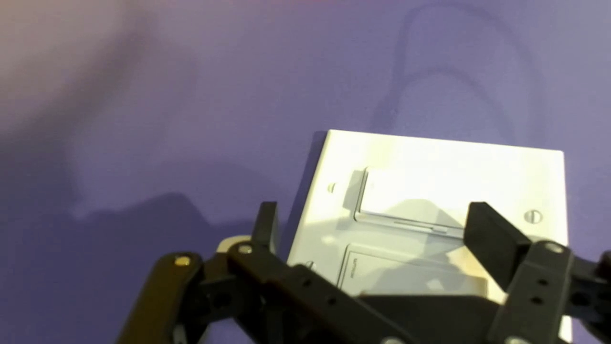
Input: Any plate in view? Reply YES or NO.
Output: YES
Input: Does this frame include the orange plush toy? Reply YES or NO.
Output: NO
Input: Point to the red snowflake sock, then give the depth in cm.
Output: I can't tell, because I don't see any red snowflake sock.
